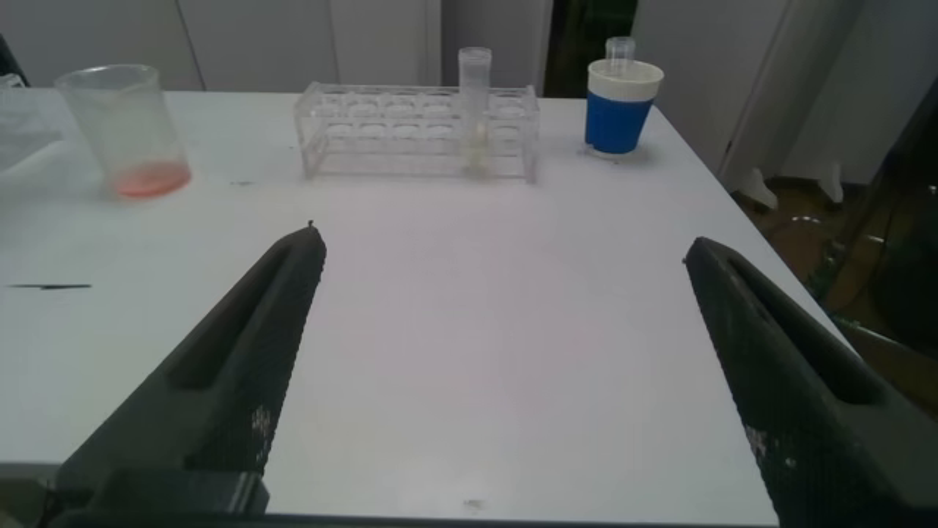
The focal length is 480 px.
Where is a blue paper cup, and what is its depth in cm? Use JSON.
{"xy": [620, 96], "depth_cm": 48.8}
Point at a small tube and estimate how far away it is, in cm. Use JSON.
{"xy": [474, 56], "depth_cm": 44.1}
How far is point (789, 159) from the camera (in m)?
1.830
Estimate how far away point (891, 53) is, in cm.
155.8
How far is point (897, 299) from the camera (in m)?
1.274
